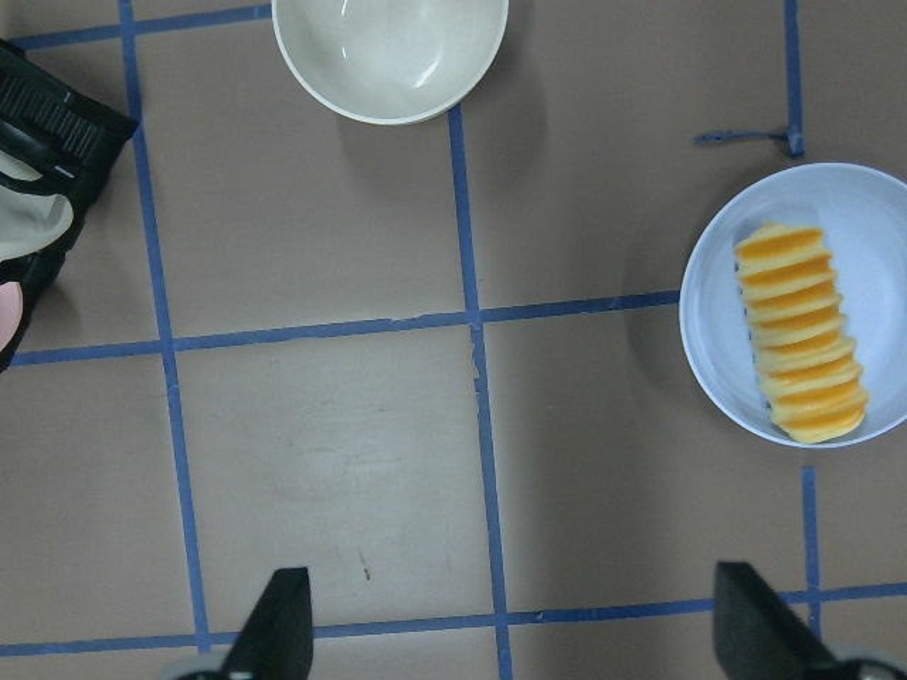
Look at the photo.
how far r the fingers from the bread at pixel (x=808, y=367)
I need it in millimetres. 362 millimetres, roughly.
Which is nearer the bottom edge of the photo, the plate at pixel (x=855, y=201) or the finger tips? The finger tips are closer to the bottom edge than the plate at pixel (x=855, y=201).
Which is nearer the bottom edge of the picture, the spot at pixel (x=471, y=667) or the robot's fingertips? The spot at pixel (x=471, y=667) is closer to the bottom edge than the robot's fingertips.
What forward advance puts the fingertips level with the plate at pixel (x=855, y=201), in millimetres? 325 millimetres more.
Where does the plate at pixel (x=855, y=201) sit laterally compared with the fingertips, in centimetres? 26.9 centimetres to the right, more or less.
